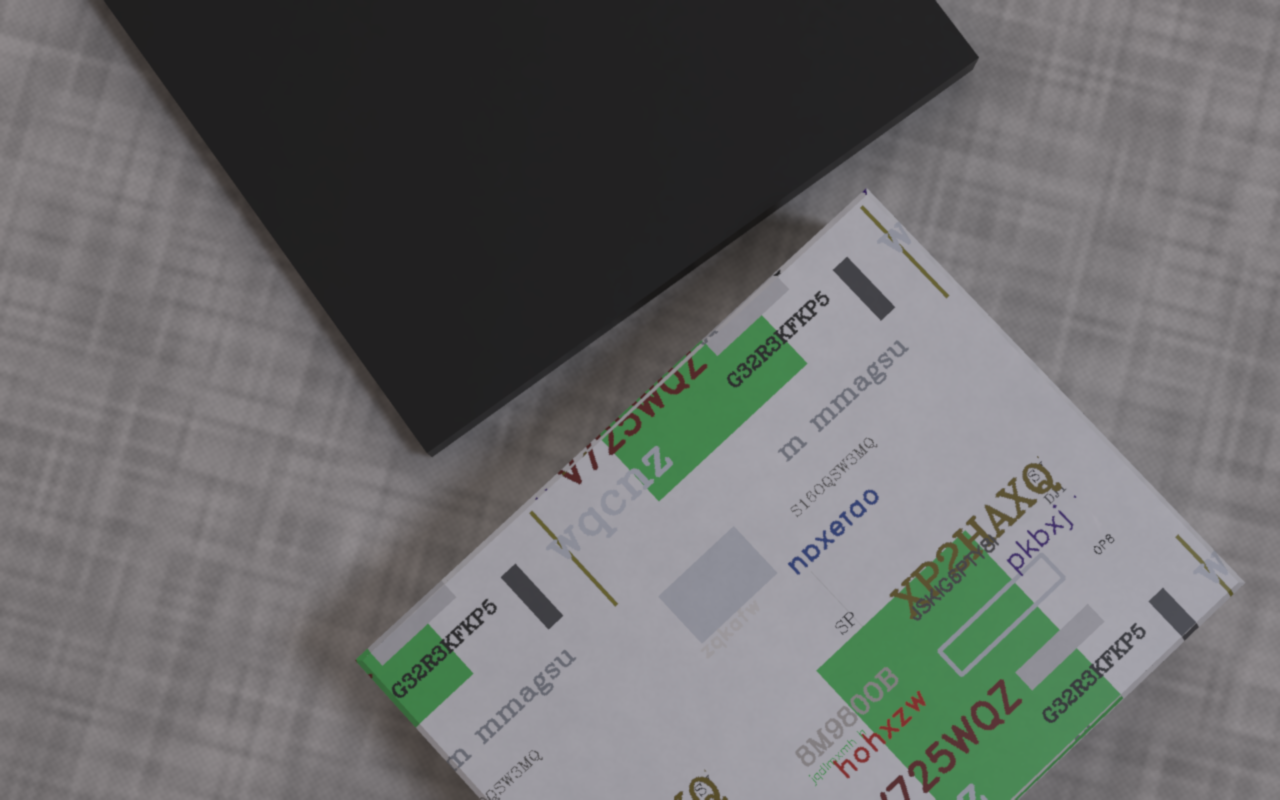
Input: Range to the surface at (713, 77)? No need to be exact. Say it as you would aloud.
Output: thirty-two centimetres
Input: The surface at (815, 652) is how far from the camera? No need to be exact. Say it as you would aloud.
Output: twenty-eight centimetres
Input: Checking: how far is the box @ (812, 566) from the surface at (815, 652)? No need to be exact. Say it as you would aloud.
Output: one centimetre
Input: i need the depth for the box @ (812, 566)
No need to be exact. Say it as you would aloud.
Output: twenty-nine centimetres
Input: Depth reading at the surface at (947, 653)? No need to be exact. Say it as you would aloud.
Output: twenty-eight centimetres
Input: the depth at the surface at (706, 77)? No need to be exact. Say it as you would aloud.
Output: thirty-two centimetres
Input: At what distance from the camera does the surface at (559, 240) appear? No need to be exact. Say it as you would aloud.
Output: thirty-one centimetres
